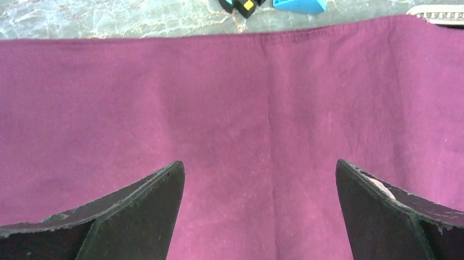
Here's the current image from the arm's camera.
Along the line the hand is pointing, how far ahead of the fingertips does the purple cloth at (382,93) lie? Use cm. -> 10.9 centimeters or so.
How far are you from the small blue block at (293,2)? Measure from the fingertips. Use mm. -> Looks like 209 millimeters.
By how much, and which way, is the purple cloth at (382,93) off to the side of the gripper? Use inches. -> 4.7 inches to the right, more or less.
